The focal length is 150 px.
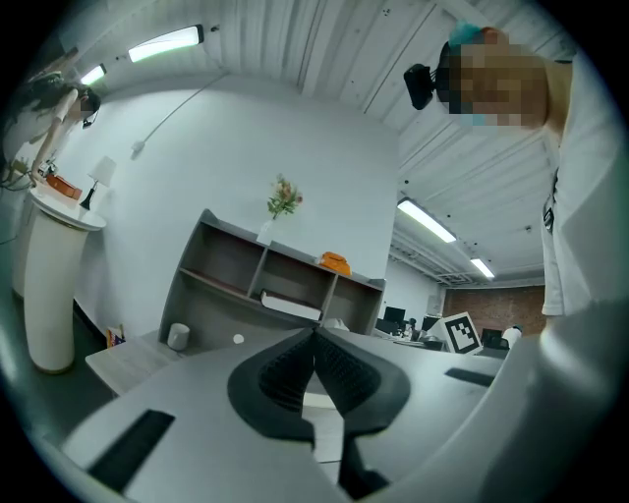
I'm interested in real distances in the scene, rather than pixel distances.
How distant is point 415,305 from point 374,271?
4.022 meters

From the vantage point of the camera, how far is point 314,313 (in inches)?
22.05

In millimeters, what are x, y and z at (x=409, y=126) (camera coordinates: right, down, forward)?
(1058, -1429, 1208)

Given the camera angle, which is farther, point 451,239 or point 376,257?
point 451,239

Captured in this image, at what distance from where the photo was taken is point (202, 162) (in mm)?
723

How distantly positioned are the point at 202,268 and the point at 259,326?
0.402 metres

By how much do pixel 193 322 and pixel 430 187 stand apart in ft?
9.507

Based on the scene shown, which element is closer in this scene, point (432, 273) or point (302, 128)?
point (302, 128)

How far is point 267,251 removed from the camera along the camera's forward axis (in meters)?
0.625

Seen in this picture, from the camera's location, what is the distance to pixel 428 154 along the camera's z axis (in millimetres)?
1375

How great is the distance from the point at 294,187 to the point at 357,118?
4.108 ft

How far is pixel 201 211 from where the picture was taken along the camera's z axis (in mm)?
675

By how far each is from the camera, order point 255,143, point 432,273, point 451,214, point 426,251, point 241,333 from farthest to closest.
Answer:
point 432,273 > point 426,251 > point 451,214 > point 255,143 > point 241,333

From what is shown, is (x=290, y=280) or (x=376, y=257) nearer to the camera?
(x=290, y=280)

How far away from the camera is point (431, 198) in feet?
6.314

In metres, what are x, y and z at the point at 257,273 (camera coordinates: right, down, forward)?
(-0.236, 0.086, 0.570)

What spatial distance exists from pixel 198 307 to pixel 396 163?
1.792 metres

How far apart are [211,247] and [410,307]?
4.617 meters

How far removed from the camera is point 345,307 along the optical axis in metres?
0.751

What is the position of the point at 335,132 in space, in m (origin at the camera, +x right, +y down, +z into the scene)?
(0.163, -0.987, 1.017)

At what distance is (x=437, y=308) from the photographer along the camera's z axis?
12.152ft

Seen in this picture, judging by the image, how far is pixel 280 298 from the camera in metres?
0.541

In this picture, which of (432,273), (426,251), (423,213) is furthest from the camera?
(432,273)
